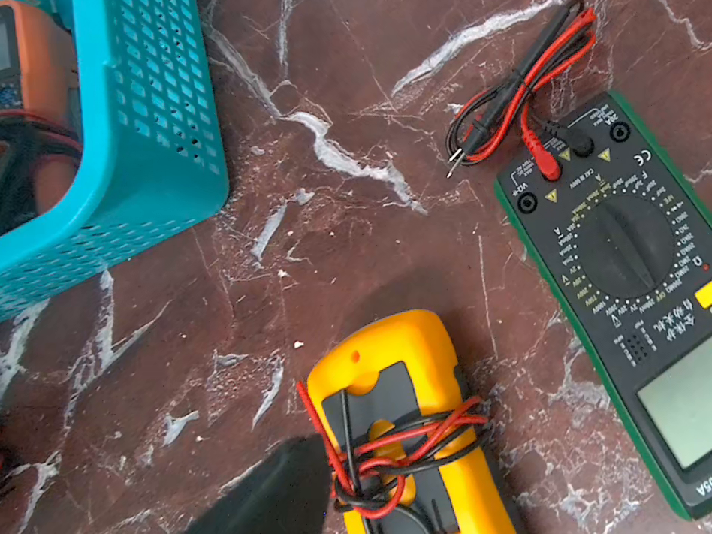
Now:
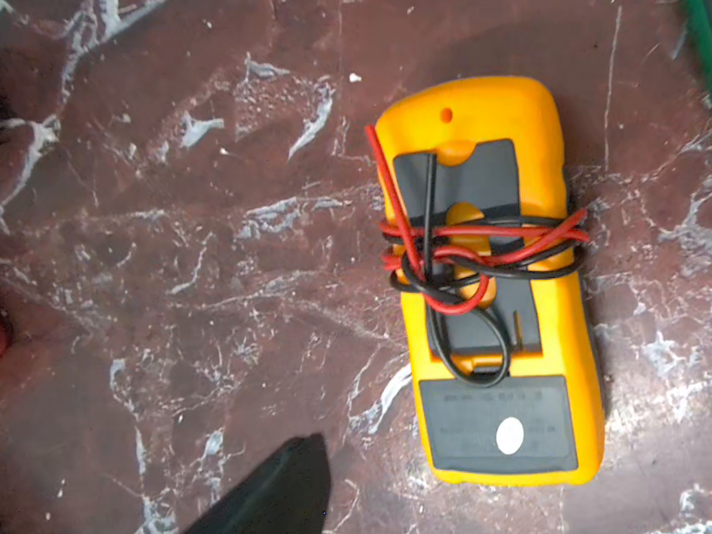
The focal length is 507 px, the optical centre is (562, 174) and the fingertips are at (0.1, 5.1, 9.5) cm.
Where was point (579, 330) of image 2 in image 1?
[490, 501]
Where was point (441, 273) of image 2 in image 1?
[370, 485]
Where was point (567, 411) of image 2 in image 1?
out of view
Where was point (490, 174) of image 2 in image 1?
[393, 392]
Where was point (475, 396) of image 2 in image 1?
out of view
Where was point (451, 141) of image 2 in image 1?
[361, 376]
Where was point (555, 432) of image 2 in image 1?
out of view
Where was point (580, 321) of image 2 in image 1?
[490, 493]
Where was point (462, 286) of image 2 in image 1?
[388, 491]
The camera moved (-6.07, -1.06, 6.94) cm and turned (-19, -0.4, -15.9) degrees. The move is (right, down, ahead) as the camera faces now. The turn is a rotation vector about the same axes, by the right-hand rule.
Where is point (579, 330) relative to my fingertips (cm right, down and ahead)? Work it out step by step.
Match in image 1: (490, 501)
Lens distortion: small
Without the rotation = (490, 501) rotated by (19, 0.4, 15.9) degrees = (448, 274)
Parallax in x = 448 − 579 = -131 px
Pixels from centre = 448 − 562 = -114 px
Depth = (focal length × move right − pixels from centre × move ahead) ÷ parallax = (507 × (-6.07) − (-114) × 6.94) ÷ (-131) = (-3077.49 − (-791.16)) ÷ (-131) = -2286.33 ÷ (-131) = 17.5 cm
Right of the camera ≈ 0.6 cm
Down from the camera ≈ 5.0 cm
Offset = (right, down, depth) − fingertips = (0.6, 5.0, 17.5) − (0.1, 5.1, 9.5) = (0.5, -0.1, 8.0) cm
Is that point where the fingertips would close? no
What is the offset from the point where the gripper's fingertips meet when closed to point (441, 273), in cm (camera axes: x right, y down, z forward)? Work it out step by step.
Match in image 1: (370, 485)
Lens distortion: small
Without the rotation = (370, 485) rotated by (19, 0.4, 15.9) degrees = (348, 234)
Parallax in x = 348 − 441 = -93 px
Pixels from centre = 348 − 562 = -214 px
Depth = (focal length × move right − pixels from centre × move ahead) ÷ parallax = (507 × (-6.07) − (-214) × 6.94) ÷ (-93) = (-3077.49 − (-1485.16)) ÷ (-93) = -1592.33 ÷ (-93) = 17.1 cm
Right of the camera ≈ -4.1 cm
Down from the camera ≈ 3.1 cm
Offset = (right, down, depth) − fingertips = (-4.1, 3.1, 17.1) − (0.1, 5.1, 9.5) = (-4.2, -2.0, 7.6) cm
Is that point where the fingertips would close? no
